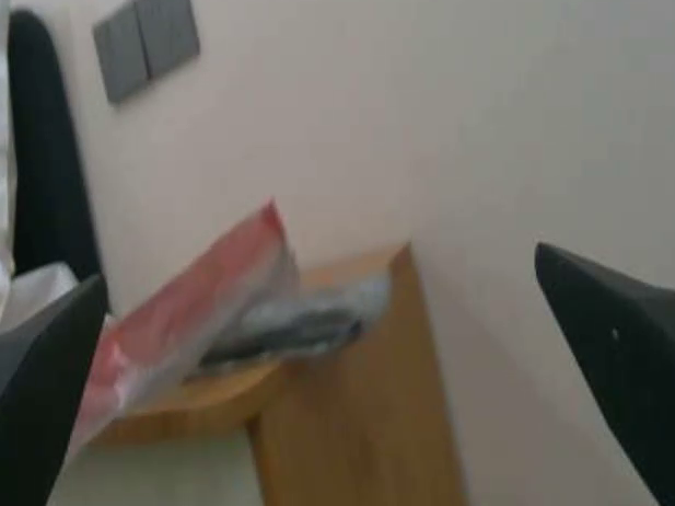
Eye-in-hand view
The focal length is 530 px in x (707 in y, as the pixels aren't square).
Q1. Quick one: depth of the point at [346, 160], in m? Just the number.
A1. 0.63

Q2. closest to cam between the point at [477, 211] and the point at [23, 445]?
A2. point at [23, 445]

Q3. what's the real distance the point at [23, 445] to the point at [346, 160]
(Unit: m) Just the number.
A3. 0.56

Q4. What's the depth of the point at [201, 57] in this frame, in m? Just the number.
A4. 0.69

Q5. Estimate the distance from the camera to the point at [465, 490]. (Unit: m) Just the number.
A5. 0.65

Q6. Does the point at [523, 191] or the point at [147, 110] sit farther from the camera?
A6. point at [147, 110]

